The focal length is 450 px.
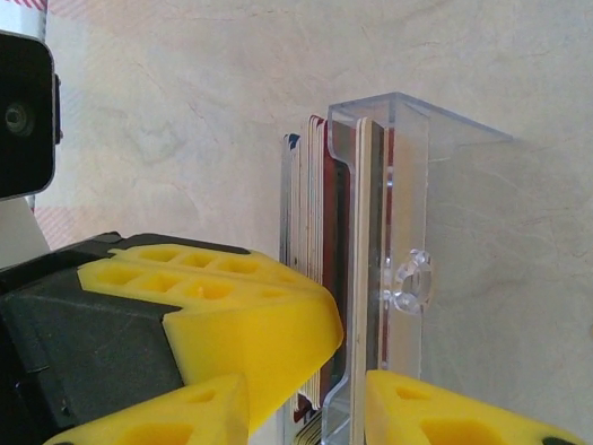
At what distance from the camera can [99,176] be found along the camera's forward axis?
0.45 meters

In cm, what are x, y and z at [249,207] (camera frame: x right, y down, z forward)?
(-3.2, -1.0, 29.7)

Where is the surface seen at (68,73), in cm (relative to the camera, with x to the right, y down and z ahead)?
(-25.5, -16.6, 49.4)

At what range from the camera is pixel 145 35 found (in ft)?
1.25

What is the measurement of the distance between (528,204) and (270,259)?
118 mm

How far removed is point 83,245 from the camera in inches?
5.15

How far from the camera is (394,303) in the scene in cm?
11.7

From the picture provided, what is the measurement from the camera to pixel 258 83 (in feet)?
0.94

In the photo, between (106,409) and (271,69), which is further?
(271,69)

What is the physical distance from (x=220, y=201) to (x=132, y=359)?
0.23 meters

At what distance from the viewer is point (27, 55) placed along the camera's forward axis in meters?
0.12

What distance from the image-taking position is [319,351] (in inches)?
4.13

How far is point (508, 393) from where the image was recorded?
0.19 m

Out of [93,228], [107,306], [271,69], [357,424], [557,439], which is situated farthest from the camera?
[93,228]

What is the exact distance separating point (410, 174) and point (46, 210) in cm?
55.1

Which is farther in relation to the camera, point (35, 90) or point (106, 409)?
point (35, 90)

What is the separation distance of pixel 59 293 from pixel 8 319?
1.7 cm

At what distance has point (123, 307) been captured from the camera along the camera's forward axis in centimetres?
9.3

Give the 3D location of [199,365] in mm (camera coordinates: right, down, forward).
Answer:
(-20, 29, 91)

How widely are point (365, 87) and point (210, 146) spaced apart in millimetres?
134

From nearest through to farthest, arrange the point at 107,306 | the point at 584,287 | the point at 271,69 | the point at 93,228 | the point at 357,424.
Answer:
the point at 107,306, the point at 357,424, the point at 584,287, the point at 271,69, the point at 93,228
